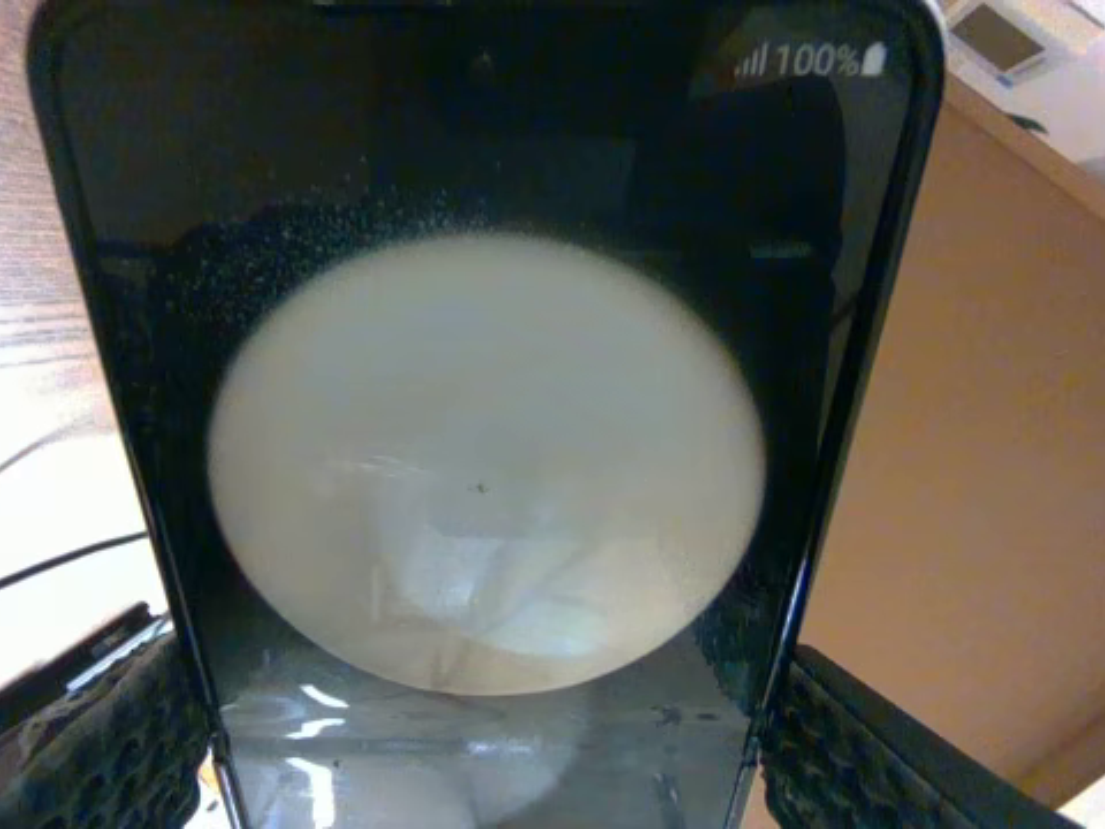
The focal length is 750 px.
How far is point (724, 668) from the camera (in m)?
0.089
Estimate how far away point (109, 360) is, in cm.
7.2
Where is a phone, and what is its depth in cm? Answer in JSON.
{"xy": [484, 238], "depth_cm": 6.6}
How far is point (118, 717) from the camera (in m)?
0.073
